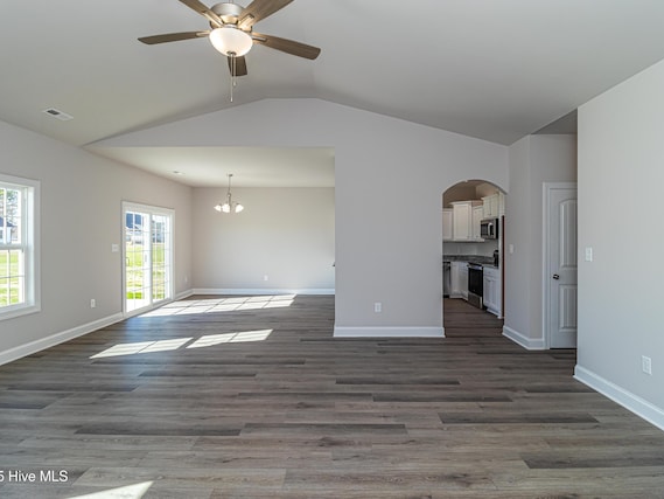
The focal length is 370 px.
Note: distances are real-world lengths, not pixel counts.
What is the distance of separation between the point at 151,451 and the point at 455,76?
4019 mm

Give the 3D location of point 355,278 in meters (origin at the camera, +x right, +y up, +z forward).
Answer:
(0.33, -0.41, 5.21)

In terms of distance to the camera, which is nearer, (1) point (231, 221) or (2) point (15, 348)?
(2) point (15, 348)

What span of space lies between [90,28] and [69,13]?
8.3 inches

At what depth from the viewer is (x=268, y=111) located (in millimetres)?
5089

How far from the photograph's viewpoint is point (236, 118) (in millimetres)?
5108

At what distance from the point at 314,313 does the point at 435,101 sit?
410 cm

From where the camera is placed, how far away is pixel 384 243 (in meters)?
5.20

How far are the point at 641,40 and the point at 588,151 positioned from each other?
3.76 feet

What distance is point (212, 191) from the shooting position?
9.20 meters

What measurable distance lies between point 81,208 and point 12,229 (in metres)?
1.02

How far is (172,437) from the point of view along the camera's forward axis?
8.46ft

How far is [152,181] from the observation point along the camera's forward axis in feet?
23.7

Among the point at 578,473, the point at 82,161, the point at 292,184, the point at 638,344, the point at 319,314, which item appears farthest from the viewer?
the point at 292,184

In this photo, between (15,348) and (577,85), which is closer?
(577,85)

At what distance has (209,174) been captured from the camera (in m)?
7.29

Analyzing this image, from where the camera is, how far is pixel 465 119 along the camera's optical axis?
463 centimetres

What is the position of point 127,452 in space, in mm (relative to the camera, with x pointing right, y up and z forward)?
(-1303, -1296, 2394)

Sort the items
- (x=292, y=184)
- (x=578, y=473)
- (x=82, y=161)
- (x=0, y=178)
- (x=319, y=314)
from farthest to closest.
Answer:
(x=292, y=184) > (x=319, y=314) > (x=82, y=161) > (x=0, y=178) > (x=578, y=473)

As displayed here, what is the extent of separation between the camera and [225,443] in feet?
8.21

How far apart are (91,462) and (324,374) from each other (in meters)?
2.04

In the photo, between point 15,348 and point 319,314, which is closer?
point 15,348

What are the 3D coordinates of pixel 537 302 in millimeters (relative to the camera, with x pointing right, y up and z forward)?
(2572, -657, 4651)
